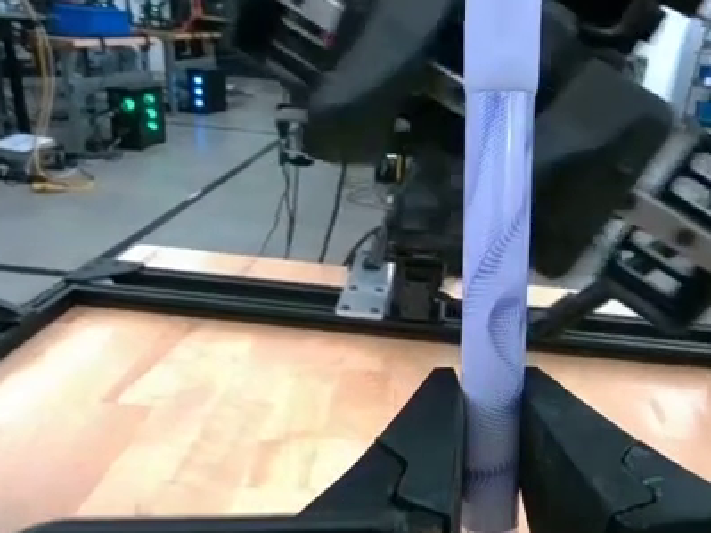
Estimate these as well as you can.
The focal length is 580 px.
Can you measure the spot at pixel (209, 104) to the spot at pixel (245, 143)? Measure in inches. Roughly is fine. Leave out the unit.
32

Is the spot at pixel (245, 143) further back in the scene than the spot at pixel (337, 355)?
Yes

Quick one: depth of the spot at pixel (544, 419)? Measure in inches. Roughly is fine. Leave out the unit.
3

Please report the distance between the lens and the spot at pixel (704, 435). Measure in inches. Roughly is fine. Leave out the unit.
18

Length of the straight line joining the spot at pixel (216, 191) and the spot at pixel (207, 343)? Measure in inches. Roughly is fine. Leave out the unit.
136

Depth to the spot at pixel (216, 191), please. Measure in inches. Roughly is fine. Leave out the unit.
154

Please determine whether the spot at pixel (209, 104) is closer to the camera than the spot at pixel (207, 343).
No

